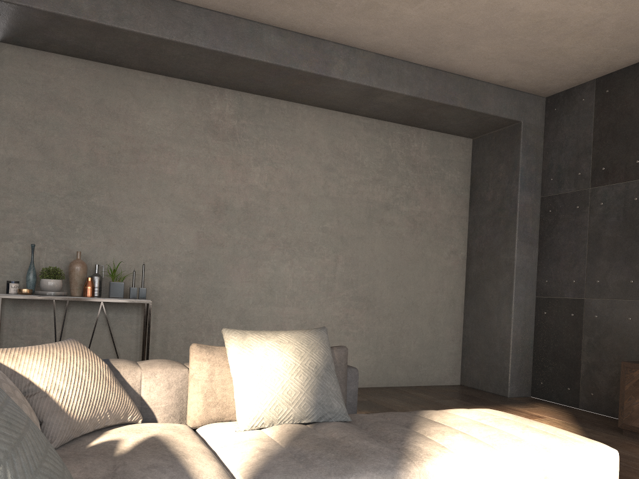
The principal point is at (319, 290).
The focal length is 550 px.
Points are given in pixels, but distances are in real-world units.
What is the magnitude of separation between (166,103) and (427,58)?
7.61 ft

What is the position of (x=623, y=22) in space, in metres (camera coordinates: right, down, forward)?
(2.24, -1.97, 4.07)

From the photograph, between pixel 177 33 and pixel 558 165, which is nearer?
pixel 177 33

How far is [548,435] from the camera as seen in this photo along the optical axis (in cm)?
245

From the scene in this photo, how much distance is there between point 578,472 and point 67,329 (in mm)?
3847

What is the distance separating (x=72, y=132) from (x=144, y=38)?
1002 millimetres

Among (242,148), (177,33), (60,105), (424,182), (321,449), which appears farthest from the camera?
(424,182)

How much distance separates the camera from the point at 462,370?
6.14m

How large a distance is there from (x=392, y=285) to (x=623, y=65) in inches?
112

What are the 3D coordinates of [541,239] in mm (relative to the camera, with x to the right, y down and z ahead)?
(2248, -507, 5569)

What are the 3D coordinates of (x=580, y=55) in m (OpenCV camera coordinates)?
(2.19, -1.97, 4.64)

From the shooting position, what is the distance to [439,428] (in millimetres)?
2396

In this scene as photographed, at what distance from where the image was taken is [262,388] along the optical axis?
92.3 inches

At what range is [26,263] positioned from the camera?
14.3 ft

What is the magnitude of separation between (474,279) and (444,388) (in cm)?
124

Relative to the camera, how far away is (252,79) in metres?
4.75

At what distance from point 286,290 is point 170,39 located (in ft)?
7.70

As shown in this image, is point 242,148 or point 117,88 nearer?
point 117,88

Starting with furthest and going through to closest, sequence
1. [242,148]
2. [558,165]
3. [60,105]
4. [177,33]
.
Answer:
[558,165], [242,148], [60,105], [177,33]

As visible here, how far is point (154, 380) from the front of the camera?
7.95ft

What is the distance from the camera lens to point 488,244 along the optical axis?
585cm

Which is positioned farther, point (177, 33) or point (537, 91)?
point (537, 91)

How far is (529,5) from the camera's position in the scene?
390cm
